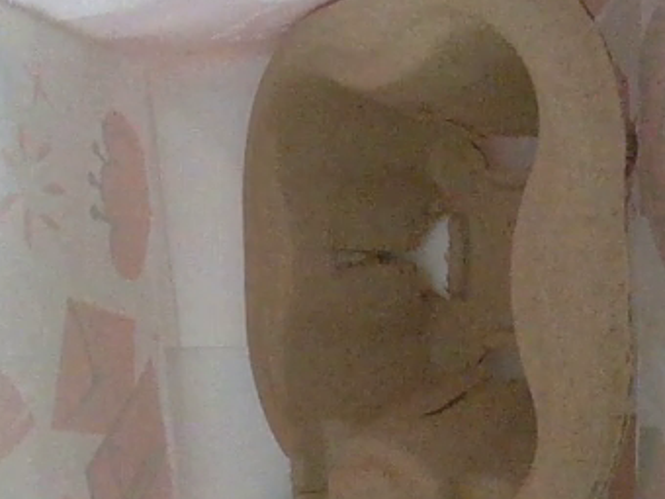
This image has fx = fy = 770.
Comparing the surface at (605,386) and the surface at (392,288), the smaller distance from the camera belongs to the surface at (605,386).
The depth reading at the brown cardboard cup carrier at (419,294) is 20.1 cm.
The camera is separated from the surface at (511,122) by 18.6 cm.
